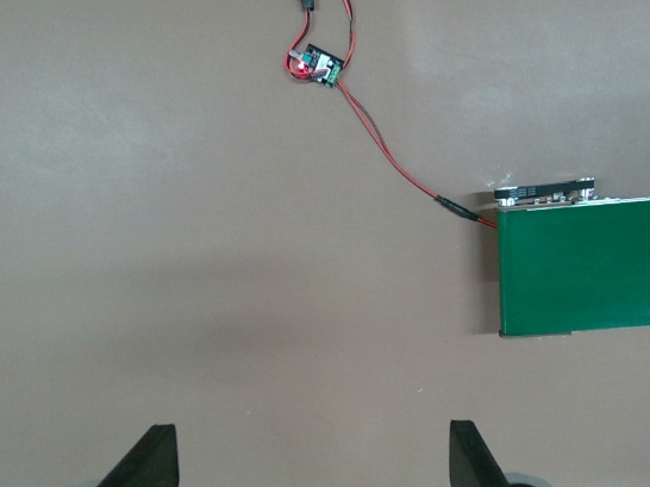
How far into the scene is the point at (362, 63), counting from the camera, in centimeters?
Its depth is about 56.7 cm.

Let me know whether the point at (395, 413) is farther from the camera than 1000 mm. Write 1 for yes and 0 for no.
0

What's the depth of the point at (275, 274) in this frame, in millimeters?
Its depth is about 624 mm.

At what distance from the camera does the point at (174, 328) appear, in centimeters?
The depth is 65.1 cm.

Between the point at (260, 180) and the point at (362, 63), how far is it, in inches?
roughly 7.6 in

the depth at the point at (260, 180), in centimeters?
That's 60.4 cm.

